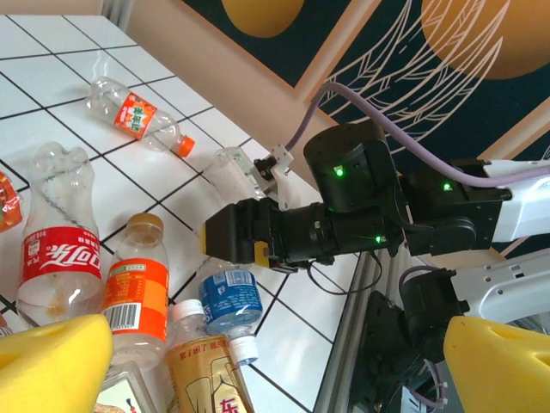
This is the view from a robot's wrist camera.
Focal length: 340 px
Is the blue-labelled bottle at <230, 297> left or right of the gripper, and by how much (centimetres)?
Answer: Best guess: 4.6 cm left.
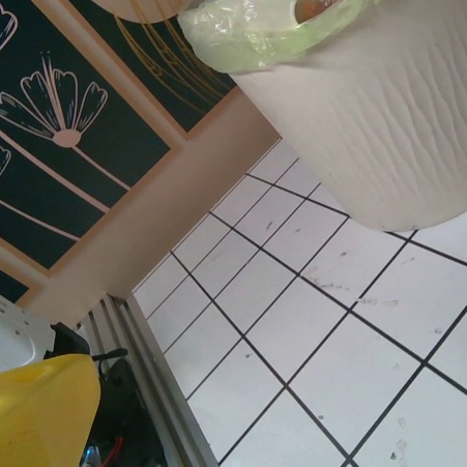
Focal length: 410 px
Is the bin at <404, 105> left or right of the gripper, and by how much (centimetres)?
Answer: Best guess: 9.8 cm right.
